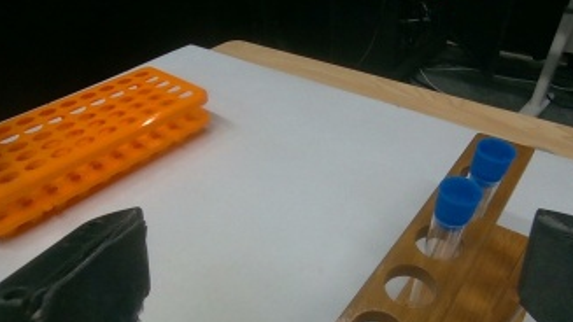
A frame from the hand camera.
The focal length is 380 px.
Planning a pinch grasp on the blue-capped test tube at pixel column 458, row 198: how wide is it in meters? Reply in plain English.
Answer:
Best guess: 0.013 meters.
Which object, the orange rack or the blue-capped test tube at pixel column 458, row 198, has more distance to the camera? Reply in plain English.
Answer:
The orange rack is the farther one.
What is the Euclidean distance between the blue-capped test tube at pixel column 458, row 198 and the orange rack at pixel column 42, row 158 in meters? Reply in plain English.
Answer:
About 0.339 meters apart.
